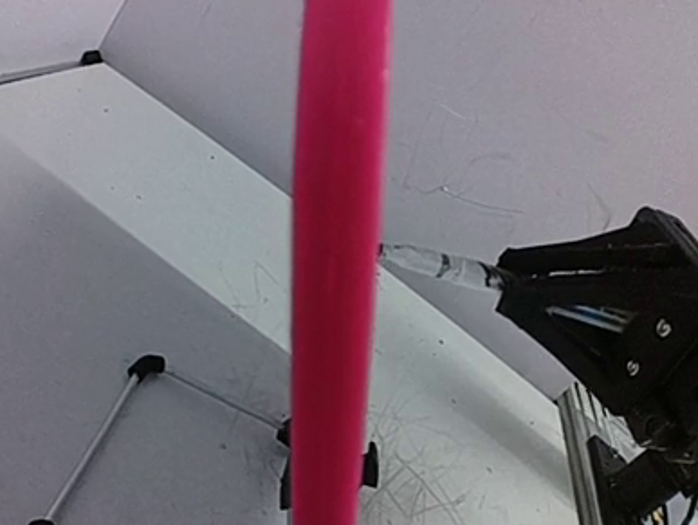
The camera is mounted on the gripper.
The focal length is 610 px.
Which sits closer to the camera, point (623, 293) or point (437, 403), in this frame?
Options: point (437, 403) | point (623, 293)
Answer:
point (623, 293)
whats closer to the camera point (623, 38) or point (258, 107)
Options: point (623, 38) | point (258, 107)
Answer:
point (623, 38)
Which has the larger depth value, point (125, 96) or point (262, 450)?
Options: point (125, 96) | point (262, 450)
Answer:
point (125, 96)
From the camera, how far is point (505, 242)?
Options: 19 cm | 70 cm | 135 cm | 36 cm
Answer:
70 cm
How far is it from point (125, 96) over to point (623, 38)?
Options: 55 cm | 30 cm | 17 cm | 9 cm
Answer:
55 cm
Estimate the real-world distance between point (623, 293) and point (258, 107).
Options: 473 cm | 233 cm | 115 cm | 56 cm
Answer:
56 cm
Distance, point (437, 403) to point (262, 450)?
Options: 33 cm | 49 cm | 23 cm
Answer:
23 cm
